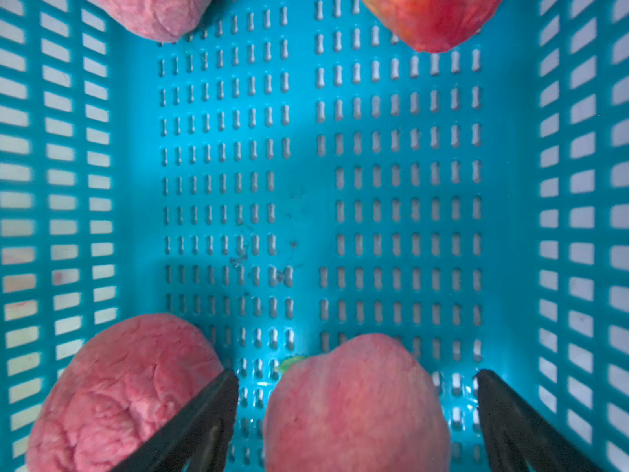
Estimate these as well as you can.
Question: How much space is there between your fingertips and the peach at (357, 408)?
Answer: 1.3 cm

